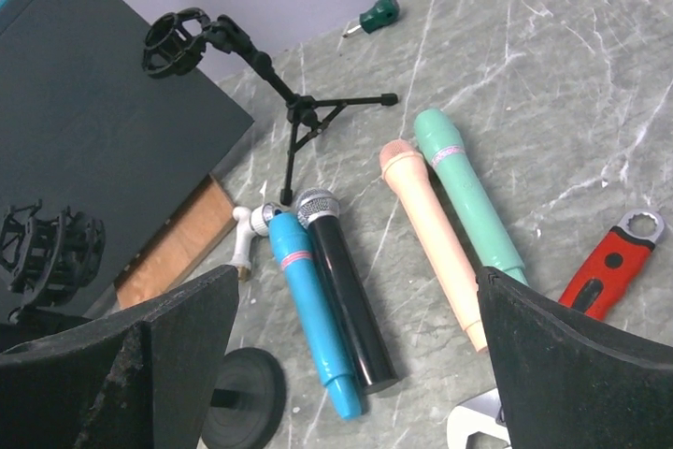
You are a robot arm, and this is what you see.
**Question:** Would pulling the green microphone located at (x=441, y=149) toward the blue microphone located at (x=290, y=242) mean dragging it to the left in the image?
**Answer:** yes

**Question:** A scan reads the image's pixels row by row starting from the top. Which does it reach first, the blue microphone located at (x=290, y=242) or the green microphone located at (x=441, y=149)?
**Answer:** the green microphone

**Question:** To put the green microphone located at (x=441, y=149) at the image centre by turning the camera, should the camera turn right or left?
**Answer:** right

